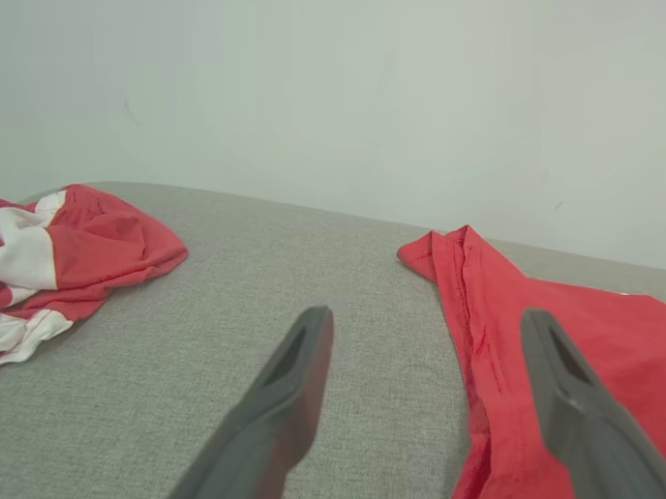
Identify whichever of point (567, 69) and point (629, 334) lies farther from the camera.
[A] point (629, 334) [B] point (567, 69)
B
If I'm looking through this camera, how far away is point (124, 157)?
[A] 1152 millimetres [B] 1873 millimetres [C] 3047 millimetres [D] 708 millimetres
D
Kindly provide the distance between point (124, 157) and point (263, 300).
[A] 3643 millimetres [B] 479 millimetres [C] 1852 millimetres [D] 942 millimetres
B
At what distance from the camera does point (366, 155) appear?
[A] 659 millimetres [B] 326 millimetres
A
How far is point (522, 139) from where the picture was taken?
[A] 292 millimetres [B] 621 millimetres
B
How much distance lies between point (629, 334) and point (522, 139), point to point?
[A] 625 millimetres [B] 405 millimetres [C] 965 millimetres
B
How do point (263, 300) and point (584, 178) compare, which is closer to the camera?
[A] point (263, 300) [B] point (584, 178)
A
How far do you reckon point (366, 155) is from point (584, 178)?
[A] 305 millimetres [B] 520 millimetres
A
